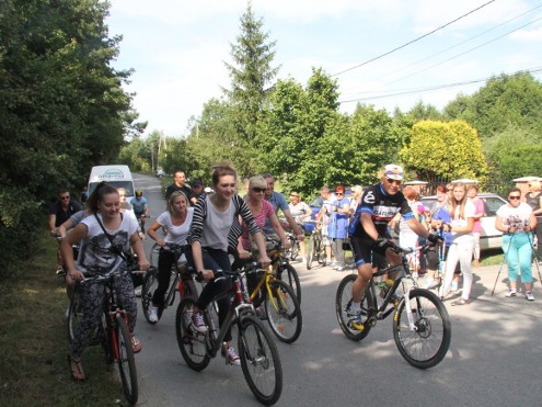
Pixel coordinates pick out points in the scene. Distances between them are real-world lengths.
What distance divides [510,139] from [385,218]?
142ft

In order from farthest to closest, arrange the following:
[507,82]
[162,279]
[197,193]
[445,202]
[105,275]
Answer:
1. [507,82]
2. [197,193]
3. [445,202]
4. [162,279]
5. [105,275]

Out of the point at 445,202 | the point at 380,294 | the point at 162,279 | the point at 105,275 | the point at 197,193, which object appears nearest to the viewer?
the point at 105,275

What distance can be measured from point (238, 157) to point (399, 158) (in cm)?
1642

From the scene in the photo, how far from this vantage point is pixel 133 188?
67.8 ft

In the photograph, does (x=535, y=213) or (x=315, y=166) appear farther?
(x=315, y=166)

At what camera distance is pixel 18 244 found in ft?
36.4

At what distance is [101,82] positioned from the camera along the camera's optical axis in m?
30.1

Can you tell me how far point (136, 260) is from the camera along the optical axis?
205 inches

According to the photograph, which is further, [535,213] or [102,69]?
[102,69]

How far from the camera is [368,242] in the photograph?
6000 millimetres

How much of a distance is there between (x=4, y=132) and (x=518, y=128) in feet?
179

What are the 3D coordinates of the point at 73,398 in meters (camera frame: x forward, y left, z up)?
(4.67, 1.75, -1.73)

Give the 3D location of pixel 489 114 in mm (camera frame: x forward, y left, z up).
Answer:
(68047, -28171, 11399)

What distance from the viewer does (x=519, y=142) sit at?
144 feet

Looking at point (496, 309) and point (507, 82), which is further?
point (507, 82)

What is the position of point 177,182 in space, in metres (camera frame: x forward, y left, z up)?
(10.13, 1.78, 0.40)

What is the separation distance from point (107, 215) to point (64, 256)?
53 centimetres

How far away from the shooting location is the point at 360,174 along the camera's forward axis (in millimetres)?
20174

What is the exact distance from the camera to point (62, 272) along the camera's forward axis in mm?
8847

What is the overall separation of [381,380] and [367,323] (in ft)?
3.37

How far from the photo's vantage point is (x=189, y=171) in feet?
188

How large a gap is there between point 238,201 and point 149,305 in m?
3.04
